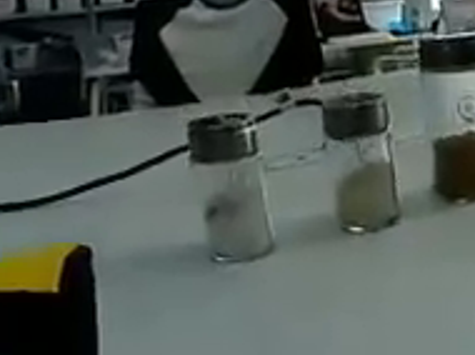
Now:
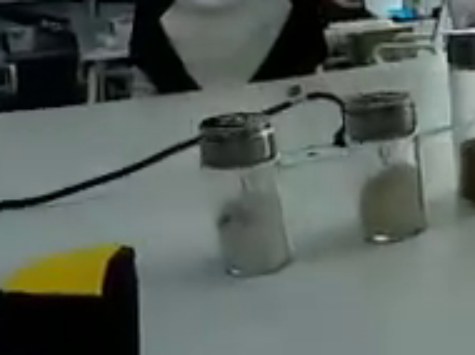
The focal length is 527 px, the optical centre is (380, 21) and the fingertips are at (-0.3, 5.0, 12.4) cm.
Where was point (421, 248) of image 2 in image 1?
[395, 238]
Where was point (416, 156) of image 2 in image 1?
[389, 152]
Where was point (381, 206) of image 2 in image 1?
[356, 199]
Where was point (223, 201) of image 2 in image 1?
[211, 194]
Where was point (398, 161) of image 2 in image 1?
[373, 157]
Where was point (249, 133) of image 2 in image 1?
[233, 130]
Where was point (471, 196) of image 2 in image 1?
[443, 190]
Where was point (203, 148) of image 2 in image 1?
[192, 148]
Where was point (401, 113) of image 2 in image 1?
[374, 112]
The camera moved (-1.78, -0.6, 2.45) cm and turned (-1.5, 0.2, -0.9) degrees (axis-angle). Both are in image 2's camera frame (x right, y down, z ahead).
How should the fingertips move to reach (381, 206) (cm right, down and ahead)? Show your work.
Same point in image 1: (356, 199)
Lens distortion: small
Without the rotation = (356, 199) rotated by (1.5, -0.2, 0.9) degrees = (352, 183)
Disparity in x = 352 - 381 = -29 px
Pixels from centre = 352 - 380 = -28 px
Depth = (focal length * move right - pixels from centre * move ahead) / disparity = (527 * (-1.78) - (-28) * 2.45) / (-29) = (-938.06 - (-68.6)) / (-29) = -869.46 / (-29) = 30.0 cm
Right of the camera ≈ 0.0 cm
Down from the camera ≈ 11.0 cm
Offset = (right, down, depth) - fingertips = (0.0, 11.0, 30.0) - (-0.3, 5.0, 12.4) = (0.3, 6.0, 17.6) cm
Between the fingers? no
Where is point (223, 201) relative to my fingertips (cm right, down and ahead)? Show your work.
Same point in image 1: (211, 194)
Lens distortion: noticeable, but triangulation still works here
Without the rotation = (211, 194) rotated by (1.5, -0.2, 0.9) degrees = (208, 176)
Disparity in y = 176 - 201 = -25 px
Pixels from centre = 176 - 21 = 155 px
Depth = (focal length * move down - pixels from centre * move ahead) / disparity = (527 * (-0.6) - 155 * 2.45) / (-25) = (-316.2 - 379.75) / (-25) = -695.95 / (-25) = 27.8 cm
Right of the camera ≈ -8.9 cm
Down from the camera ≈ 10.2 cm
Offset = (right, down, depth) - fingertips = (-8.9, 10.2, 27.8) - (-0.3, 5.0, 12.4) = (-8.6, 5.2, 15.4) cm
Between the fingers? no
